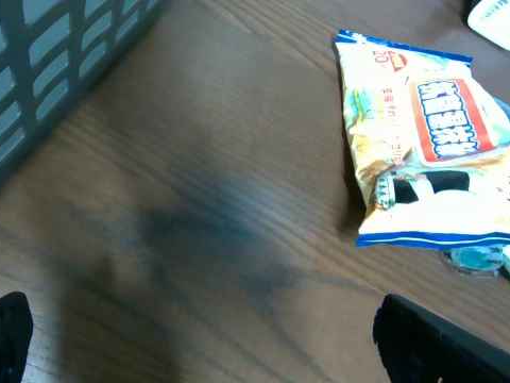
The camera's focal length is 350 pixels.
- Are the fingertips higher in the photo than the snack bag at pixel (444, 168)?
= no
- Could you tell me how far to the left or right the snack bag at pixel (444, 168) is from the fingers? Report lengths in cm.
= 15.8 to the right
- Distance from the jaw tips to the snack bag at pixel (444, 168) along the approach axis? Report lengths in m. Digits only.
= 0.141
